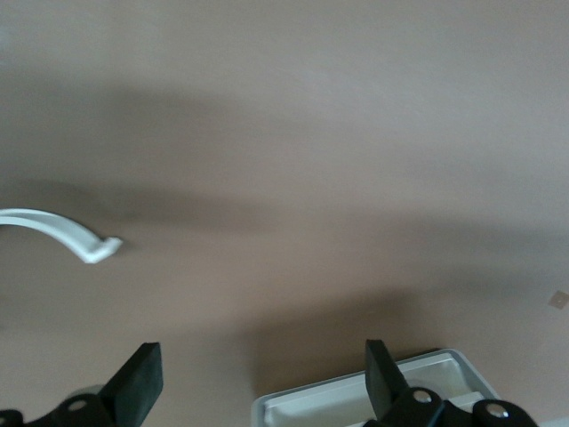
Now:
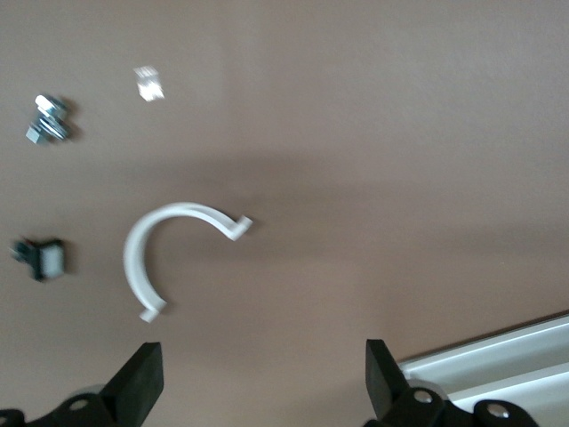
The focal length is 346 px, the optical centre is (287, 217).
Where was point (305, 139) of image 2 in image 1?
[200, 162]
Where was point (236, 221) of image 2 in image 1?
[102, 241]
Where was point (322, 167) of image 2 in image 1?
[214, 197]
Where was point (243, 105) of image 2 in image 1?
[128, 107]
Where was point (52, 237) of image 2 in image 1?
out of view
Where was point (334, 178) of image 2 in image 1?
[226, 210]
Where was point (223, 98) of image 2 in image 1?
[103, 92]
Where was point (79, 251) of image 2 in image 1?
out of view
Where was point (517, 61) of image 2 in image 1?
[419, 134]
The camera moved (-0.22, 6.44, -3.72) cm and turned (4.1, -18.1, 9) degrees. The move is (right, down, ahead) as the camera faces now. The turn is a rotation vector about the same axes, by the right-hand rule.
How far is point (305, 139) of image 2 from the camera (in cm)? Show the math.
Same point in image 1: (200, 162)
Lens distortion: small
With the camera's turn undone = (200, 162) rotated by (-4.1, 18.1, -9) degrees = (306, 194)
Disparity in y = 194 - 139 = 55 px
Pixels from centre = 194 - 217 = -23 px
Depth = (focal length · move down - pixels from centre · move ahead) / disparity = (346 · 6.44 - (-23) · (-3.72)) / 55 = (2228.24 - 85.56) / 55 = 2142.68 / 55 = 39.0 cm
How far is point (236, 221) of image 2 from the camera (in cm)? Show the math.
Same point in image 1: (102, 241)
Lens distortion: small
With the camera's turn undone = (102, 241) rotated by (-4.1, 18.1, -9) degrees = (231, 280)
Disparity in y = 280 - 221 = 59 px
Pixels from centre = 280 - 217 = 63 px
Depth = (focal length · move down - pixels from centre · move ahead) / disparity = (346 · 6.44 - 63 · (-3.72)) / 59 = (2228.24 - (-234.36)) / 59 = 2462.6 / 59 = 41.7 cm
